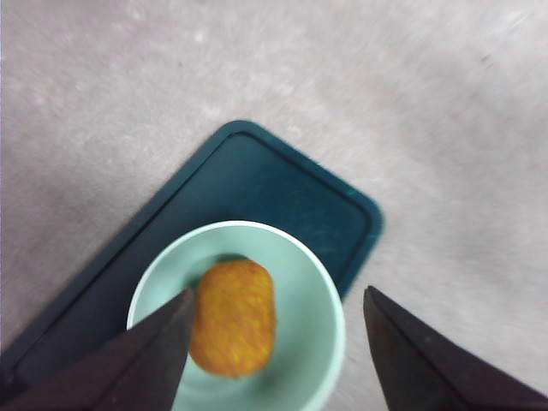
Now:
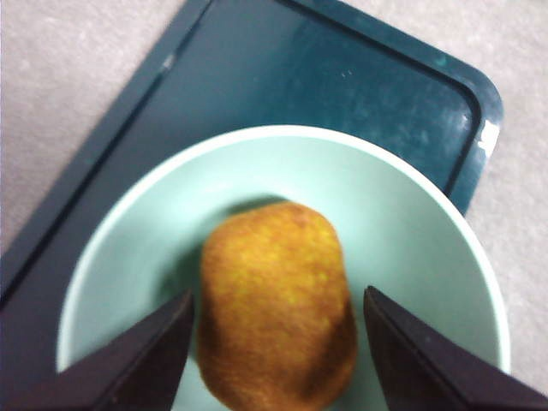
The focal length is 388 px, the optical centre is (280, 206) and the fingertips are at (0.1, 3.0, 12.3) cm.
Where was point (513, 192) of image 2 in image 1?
[387, 274]
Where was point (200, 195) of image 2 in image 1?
[203, 250]
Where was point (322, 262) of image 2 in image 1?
[260, 292]
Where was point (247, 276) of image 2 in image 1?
[221, 293]
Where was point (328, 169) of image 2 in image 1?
[271, 245]
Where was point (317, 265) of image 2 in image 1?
[257, 293]
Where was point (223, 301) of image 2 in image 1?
[207, 305]
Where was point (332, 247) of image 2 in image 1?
[267, 286]
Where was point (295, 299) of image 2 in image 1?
[243, 308]
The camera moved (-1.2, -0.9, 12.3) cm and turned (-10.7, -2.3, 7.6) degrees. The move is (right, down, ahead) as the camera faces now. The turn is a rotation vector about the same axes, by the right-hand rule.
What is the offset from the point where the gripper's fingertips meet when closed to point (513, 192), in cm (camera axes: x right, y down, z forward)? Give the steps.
Same point in image 1: (387, 274)
Lens distortion: small
With the camera's turn undone = (387, 274) rotated by (10.7, 2.3, -7.6) degrees = (406, 186)
Shift in x = 406 - 513 = -107 px
Pixels from centre = 406 - 280 = 126 px
Depth = (focal length × move right - pixels from centre × move ahead) / shift = (388 × (-1.2) - 126 × 12.3) / (-107) = (-465.6 - 1549.8) / (-107) = -2015.4 / (-107) = 18.8 cm
Right of the camera = (x - centre x) × depth / focal length = (513 - 280) × 18.8 / 388 = 11.3 cm
Down from the camera = (y - centre y) × depth / focal length = (192 - 206) × 18.8 / 388 = -0.7 cm
Offset = (right, down, depth) - fingertips = (11.3, -0.7, 18.8) - (0.1, 3.0, 12.3) = (11.2, -3.7, 6.5) cm
Between the fingers? no
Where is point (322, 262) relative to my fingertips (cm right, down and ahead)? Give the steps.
Same point in image 1: (260, 292)
Lens distortion: small
With the camera's turn undone = (260, 292) rotated by (10.7, 2.3, -7.6) degrees = (282, 219)
Shift in y = 219 - 262 = -43 px
Pixels from centre = 219 - 206 = 13 px
Depth = (focal length × move down - pixels from centre × move ahead) / shift = (388 × (-0.9) - 13 × 12.3) / (-43) = (-349.2 - 159.9) / (-43) = -509.1 / (-43) = 11.8 cm
Right of the camera = (x - centre x) × depth / focal length = (322 - 280) × 11.8 / 388 = 1.3 cm
Down from the camera = (y - centre y) × depth / focal length = (262 - 206) × 11.8 / 388 = 1.7 cm
Offset = (right, down, depth) - fingertips = (1.3, 1.7, 11.8) - (0.1, 3.0, 12.3) = (1.2, -1.3, -0.5) cm
Between the fingers? maybe
